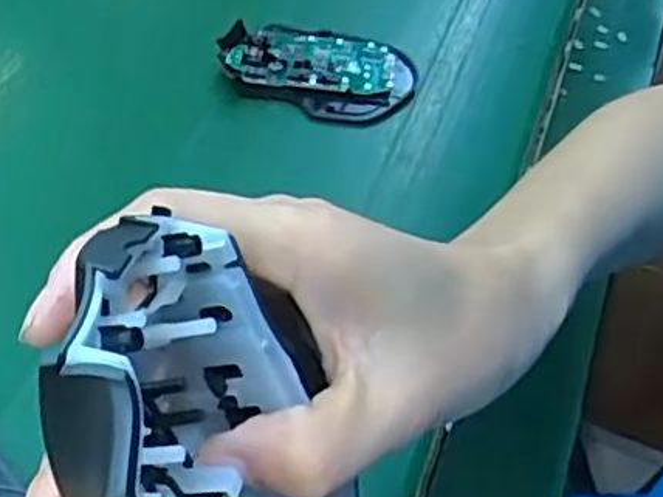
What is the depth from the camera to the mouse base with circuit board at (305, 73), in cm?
51.5
